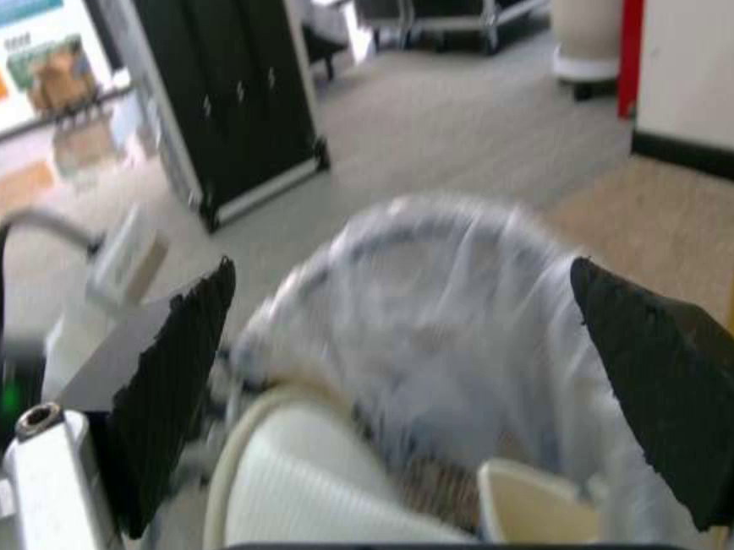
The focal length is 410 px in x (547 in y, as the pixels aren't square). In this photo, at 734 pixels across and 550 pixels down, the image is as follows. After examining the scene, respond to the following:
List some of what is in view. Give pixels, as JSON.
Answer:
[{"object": "white slipper", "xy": [320, 488]}]

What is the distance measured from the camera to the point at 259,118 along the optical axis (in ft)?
4.254

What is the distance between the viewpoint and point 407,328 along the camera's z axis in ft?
0.817

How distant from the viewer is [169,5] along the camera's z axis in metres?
1.122

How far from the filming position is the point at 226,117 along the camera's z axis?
1.256 m

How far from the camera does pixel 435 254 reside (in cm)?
23.8

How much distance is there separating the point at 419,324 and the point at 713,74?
35.57 inches

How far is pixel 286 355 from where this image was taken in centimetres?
23.3

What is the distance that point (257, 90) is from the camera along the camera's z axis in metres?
1.271

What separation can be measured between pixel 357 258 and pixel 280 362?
2.45 inches

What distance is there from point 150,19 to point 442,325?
1204 millimetres

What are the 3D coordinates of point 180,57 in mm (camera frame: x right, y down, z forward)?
(-530, -464, 1166)

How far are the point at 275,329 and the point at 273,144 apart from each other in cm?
118.6

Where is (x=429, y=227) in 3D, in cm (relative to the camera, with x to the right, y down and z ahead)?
(3.6, -2.0, 23.5)

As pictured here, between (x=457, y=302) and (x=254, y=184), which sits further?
(x=254, y=184)

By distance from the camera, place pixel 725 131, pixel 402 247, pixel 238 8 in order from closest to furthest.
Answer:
pixel 402 247 < pixel 725 131 < pixel 238 8

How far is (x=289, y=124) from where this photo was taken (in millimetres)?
1340

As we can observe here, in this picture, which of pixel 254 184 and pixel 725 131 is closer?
pixel 725 131
